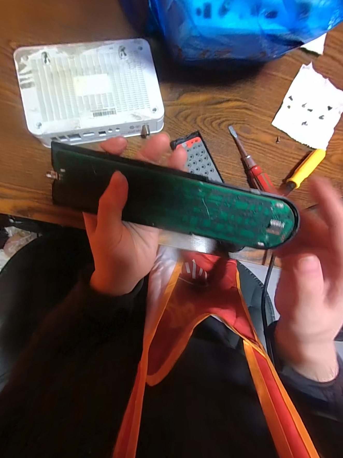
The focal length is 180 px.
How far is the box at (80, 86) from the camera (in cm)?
25.2
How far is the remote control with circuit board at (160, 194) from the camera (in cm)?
14.0
